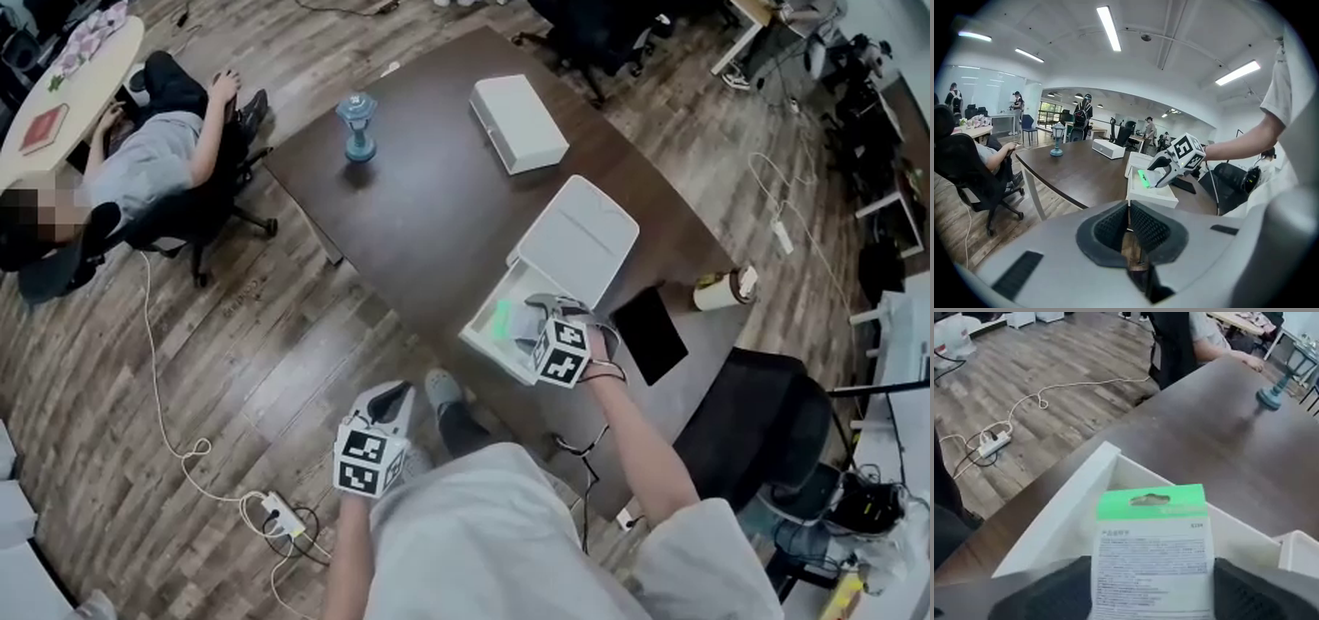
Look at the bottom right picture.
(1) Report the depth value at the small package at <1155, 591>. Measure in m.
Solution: Roughly 0.085 m from the viewpoint.
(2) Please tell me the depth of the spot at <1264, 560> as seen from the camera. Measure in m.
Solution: Maybe 0.146 m.
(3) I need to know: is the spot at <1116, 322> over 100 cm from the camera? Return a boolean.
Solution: True
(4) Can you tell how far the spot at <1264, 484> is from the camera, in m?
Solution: Its depth is about 0.258 m.
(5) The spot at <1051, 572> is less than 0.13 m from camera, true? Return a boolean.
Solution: True
